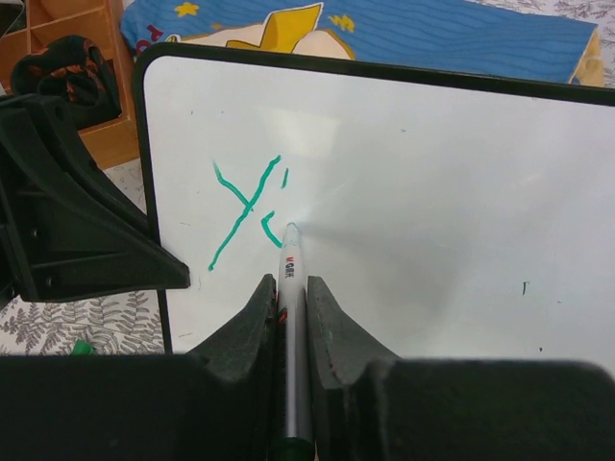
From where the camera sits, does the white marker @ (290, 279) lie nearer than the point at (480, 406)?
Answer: no
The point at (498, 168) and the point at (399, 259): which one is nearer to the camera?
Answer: the point at (498, 168)
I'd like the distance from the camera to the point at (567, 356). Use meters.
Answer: 0.206 meters
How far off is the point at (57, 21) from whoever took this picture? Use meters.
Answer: 0.426 meters
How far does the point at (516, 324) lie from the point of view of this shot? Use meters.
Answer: 0.203 meters
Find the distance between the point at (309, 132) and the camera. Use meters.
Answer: 0.182 meters
